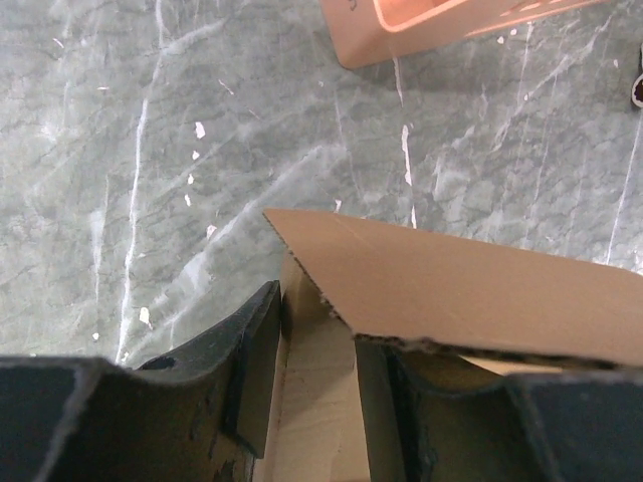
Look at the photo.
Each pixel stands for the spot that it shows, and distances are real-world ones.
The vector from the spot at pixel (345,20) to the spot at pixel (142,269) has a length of 0.138 m.
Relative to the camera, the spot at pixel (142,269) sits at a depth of 0.165 m.
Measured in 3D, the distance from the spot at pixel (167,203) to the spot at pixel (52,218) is 0.043 m.
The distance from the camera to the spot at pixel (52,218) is 0.153 m.
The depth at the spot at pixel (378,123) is 0.197 m.
